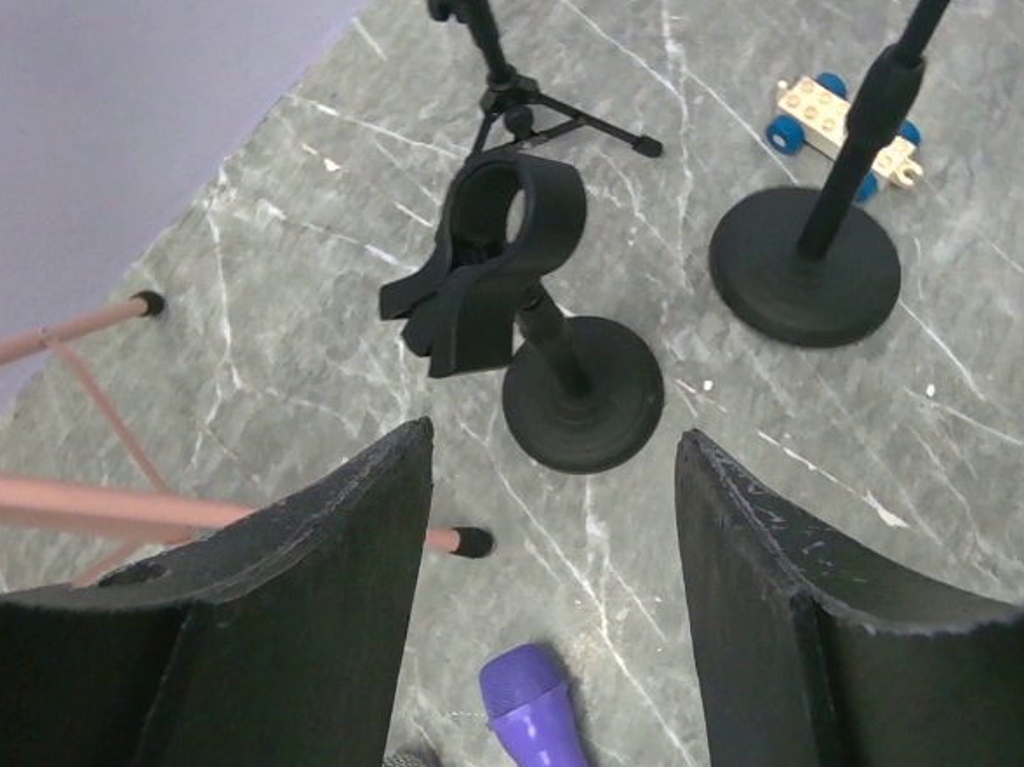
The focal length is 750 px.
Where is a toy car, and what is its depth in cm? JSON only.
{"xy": [814, 105], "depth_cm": 53.4}
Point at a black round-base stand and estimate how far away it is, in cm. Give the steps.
Pixel: (814, 301)
Opposite edges: (715, 233), (895, 304)
Size in the image = √((895 - 715)² + (304 - 233)²) = 193 px
Physical size ≈ 12.4 cm
Distance from the camera = focal length · physical size / size in the image = 750 · 12.4 / 193 = 48.2 cm
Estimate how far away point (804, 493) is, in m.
0.476
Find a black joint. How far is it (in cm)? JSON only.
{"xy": [148, 296], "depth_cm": 58.6}
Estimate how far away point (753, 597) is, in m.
0.082
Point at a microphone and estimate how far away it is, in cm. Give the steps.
Pixel: (522, 679)
Opposite edges: (488, 723), (569, 702)
Size in the image = √((569 - 488)² + (723 - 702)²) = 84 px
Physical size ≈ 4.6 cm
Distance from the camera = focal length · physical size / size in the image = 750 · 4.6 / 84 = 41.1 cm
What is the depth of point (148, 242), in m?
0.624
